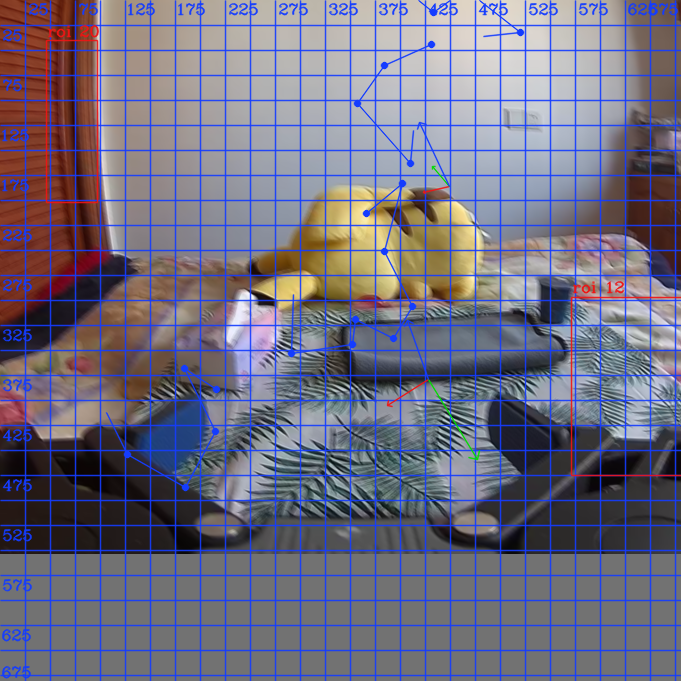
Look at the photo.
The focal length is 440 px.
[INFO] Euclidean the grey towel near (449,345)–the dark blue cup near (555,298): 8.3 in
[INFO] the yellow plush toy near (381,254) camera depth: 32.3 in
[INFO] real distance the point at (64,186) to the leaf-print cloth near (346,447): 33.6 in
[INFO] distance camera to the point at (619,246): 41.2 in
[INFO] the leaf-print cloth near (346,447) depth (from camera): 15.3 in
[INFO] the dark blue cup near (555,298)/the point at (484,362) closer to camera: The point at (484,362)
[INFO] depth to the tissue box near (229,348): 19.1 in
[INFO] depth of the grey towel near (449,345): 22.7 in
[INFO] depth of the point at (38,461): 2.7 in
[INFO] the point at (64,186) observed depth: 32.6 in
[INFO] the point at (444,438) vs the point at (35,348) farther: The point at (35,348)
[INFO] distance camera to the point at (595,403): 16.5 in
